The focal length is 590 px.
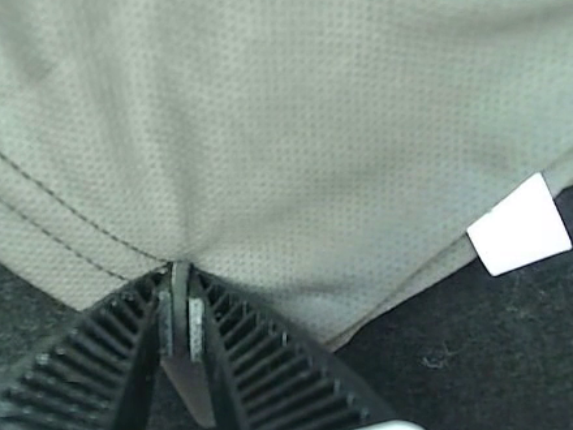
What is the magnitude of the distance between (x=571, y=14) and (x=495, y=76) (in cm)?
2.0

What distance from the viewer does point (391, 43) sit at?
0.135m

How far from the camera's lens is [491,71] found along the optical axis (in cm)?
14.0

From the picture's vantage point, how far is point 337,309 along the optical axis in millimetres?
155

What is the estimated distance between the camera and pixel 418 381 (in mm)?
157

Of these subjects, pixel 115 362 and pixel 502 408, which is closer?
pixel 115 362

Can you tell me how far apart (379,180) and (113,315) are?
2.75 inches

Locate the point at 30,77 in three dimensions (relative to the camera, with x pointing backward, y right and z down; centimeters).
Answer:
(-13.2, -5.9, -3.2)

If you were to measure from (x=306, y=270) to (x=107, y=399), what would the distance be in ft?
0.206

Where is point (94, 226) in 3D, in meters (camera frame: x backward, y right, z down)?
(-0.141, -0.047, 0.003)

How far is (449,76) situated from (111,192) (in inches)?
3.30

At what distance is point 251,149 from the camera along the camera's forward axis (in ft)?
0.460

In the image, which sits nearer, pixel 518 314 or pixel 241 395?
pixel 241 395

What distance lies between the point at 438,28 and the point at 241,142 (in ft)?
0.168

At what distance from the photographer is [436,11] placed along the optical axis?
13.2cm

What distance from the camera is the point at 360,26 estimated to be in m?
0.133

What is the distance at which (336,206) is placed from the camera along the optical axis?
0.148 metres

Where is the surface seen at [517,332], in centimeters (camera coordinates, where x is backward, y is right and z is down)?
(-15.3, 5.6, 2.8)

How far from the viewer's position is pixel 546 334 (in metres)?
0.153

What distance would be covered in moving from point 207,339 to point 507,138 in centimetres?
8.4
